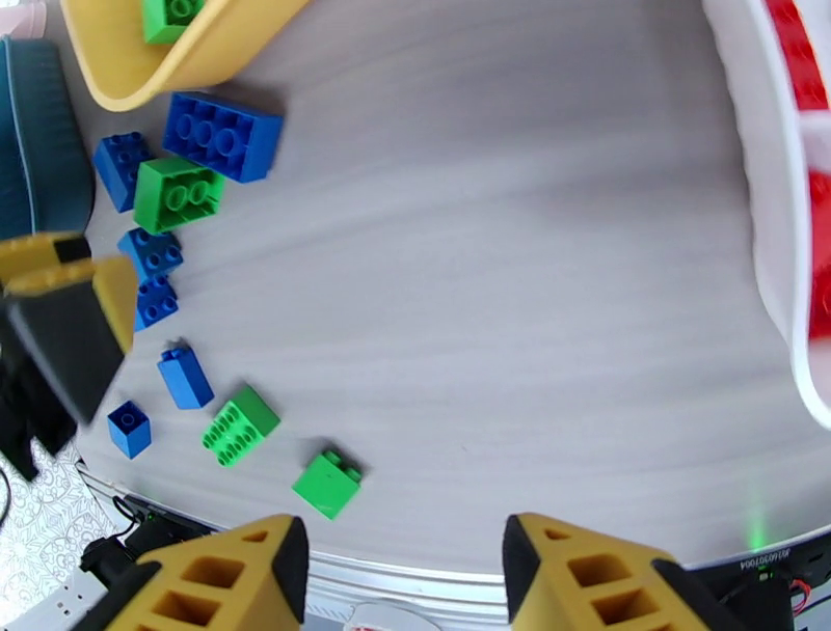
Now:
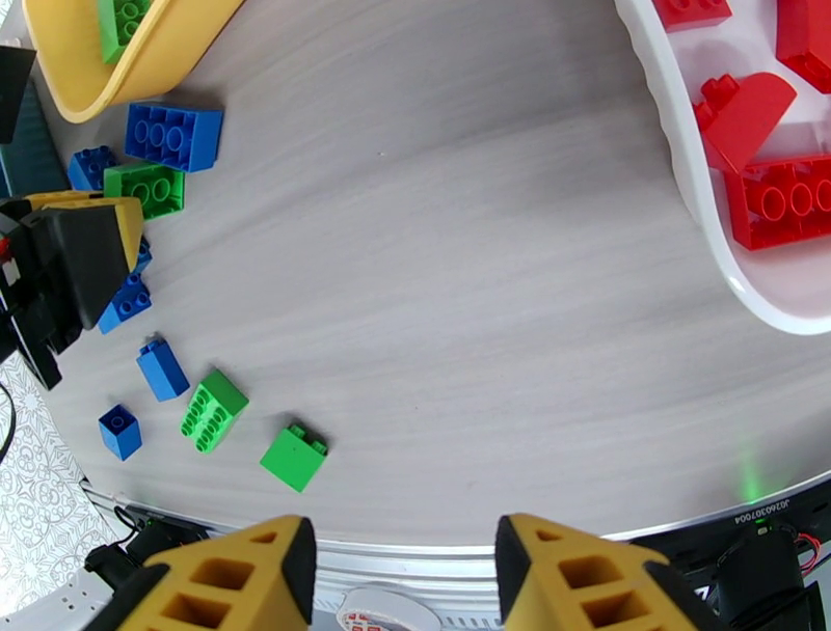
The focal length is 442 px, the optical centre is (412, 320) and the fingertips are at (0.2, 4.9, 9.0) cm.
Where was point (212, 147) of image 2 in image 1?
[267, 156]
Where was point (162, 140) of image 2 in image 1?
[210, 141]
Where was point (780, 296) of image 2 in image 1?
[824, 387]
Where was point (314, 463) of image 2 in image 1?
[348, 491]
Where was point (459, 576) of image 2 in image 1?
[473, 600]
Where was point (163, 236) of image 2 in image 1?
[199, 240]
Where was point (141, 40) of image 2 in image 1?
[197, 36]
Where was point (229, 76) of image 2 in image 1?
[293, 77]
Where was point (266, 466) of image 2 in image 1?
[298, 492]
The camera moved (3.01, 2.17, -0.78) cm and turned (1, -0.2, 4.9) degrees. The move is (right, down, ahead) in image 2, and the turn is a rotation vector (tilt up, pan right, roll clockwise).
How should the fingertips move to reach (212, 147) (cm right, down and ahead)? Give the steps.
Same point in image 1: (267, 156)
Lens distortion: too large to triangulate
Depth by eye ≈ 19.6 cm
Right of the camera ≈ -10.3 cm
Down from the camera ≈ -8.9 cm
From the fingertips = (right, down, depth) − fingertips = (-10.3, -8.9, 19.6) − (0.2, 4.9, 9.0) = (-10.5, -13.8, 10.6) cm
If I closed now, would that point be between the fingertips? no
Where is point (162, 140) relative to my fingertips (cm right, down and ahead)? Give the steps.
Same point in image 1: (210, 141)
Lens distortion: too large to triangulate
Depth by eye ≈ 18.4 cm
Right of the camera ≈ -12.9 cm
Down from the camera ≈ -9.3 cm
From the fingertips = (right, down, depth) − fingertips = (-12.9, -9.3, 18.4) − (0.2, 4.9, 9.0) = (-13.1, -14.2, 9.4) cm
If I closed now, would that point be between the fingertips? no
